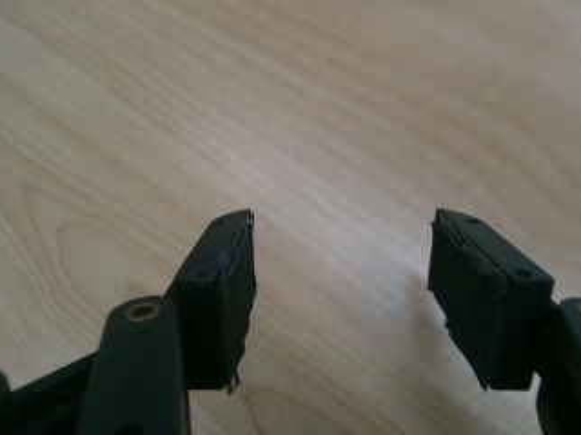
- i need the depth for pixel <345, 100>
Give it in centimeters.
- 15.9 centimeters
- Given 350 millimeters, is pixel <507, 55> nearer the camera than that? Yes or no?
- Yes
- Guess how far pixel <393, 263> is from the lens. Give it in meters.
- 0.130 meters
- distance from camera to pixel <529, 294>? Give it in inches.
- 2.6 inches
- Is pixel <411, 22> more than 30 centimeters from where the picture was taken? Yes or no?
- No
